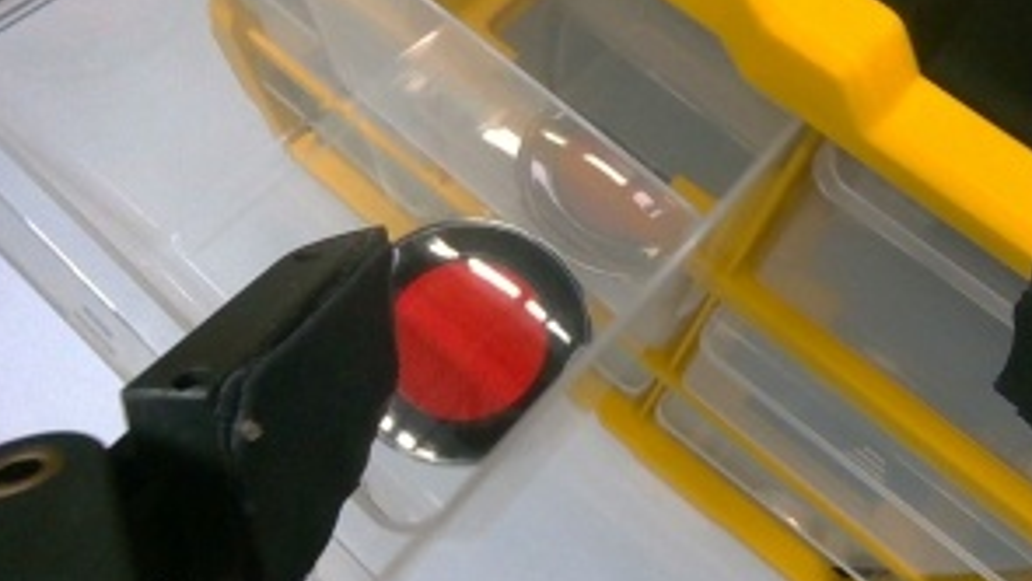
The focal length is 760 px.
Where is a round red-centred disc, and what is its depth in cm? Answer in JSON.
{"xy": [474, 334], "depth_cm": 18.5}
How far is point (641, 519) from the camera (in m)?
0.384
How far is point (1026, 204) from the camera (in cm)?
12.0
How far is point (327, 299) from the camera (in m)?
0.077
